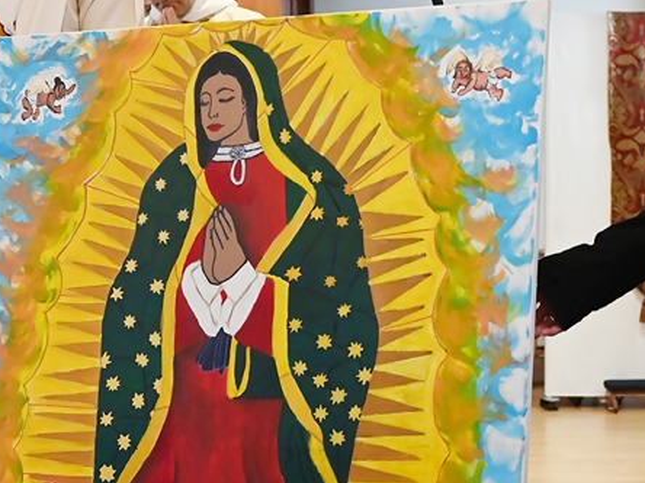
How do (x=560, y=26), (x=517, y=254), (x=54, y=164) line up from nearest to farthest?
(x=517, y=254) < (x=54, y=164) < (x=560, y=26)

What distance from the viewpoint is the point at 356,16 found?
1.76 metres

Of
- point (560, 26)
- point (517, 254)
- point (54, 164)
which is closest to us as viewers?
point (517, 254)

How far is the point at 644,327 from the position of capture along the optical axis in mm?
7091

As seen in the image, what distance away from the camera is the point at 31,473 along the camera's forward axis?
187 centimetres

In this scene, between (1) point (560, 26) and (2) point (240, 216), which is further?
(1) point (560, 26)

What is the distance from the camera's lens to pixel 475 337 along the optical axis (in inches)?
64.7

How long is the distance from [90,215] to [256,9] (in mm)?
3980

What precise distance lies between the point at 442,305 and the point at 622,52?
19.0 ft

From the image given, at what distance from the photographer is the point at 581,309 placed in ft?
6.00

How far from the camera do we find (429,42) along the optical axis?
1710 millimetres

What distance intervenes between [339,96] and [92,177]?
0.37m

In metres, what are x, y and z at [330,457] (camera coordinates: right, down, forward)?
(0.01, 0.26, 1.69)

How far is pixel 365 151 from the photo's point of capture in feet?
5.71

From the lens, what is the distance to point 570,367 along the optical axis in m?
7.13

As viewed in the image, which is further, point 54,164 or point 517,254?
point 54,164

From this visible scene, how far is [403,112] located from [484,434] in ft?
1.31

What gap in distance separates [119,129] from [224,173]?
18 centimetres

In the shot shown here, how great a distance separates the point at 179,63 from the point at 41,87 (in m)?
0.21

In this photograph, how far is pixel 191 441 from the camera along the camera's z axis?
5.81 feet

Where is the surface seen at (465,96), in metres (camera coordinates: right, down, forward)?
(0.17, -0.17, 1.68)

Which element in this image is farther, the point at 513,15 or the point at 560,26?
the point at 560,26

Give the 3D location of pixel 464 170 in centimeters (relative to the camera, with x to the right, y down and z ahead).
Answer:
(17, -8, 167)
